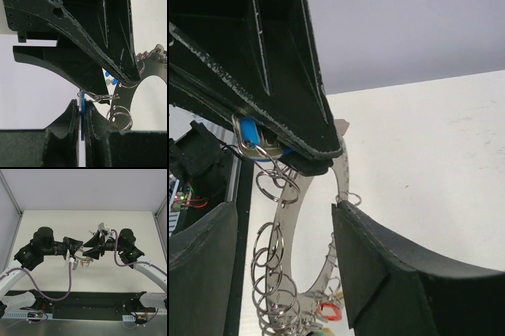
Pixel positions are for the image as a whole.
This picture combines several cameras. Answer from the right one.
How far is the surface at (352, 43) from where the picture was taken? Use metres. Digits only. 0.705
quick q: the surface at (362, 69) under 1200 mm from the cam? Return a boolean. True
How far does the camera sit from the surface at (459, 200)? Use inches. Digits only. 20.3
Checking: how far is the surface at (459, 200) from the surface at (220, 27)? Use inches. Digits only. 18.6
